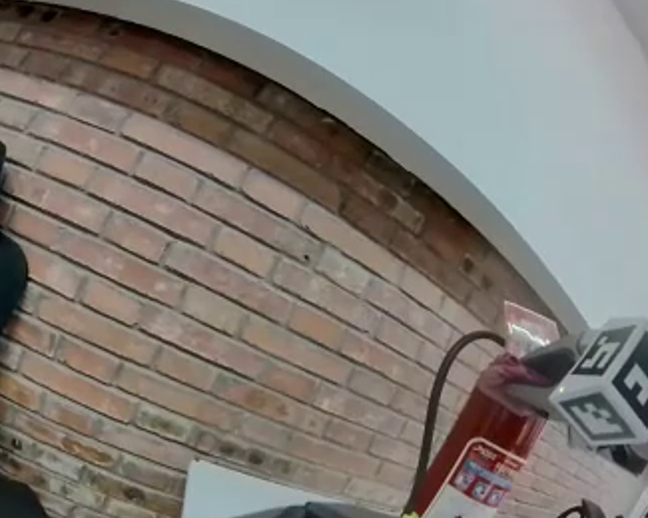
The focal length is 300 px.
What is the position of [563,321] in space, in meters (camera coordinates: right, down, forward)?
(0.691, 0.134, 0.743)

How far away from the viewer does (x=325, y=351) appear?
568 millimetres

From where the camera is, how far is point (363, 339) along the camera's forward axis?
59.8 cm

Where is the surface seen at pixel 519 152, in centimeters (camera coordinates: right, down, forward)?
(39.0, -23.6, 58.2)

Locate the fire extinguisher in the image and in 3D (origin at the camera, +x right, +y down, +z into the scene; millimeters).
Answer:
(481, 441), at (228, 238, 341)

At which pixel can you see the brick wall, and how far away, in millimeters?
(204, 263), 513 millimeters

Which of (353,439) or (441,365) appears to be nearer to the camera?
(441,365)

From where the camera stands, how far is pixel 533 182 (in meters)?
0.590

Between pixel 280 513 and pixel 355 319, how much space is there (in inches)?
20.74

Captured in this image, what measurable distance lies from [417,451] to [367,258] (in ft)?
1.598

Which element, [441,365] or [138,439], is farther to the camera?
[138,439]

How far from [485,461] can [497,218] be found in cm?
44.5

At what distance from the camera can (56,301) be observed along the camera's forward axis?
421 millimetres

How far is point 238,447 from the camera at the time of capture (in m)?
0.489

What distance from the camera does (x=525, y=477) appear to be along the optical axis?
2.519 feet

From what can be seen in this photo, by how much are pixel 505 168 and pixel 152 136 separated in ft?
2.117

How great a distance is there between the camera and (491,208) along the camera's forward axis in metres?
0.561

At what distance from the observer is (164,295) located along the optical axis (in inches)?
19.07

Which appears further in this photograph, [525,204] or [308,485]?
[525,204]
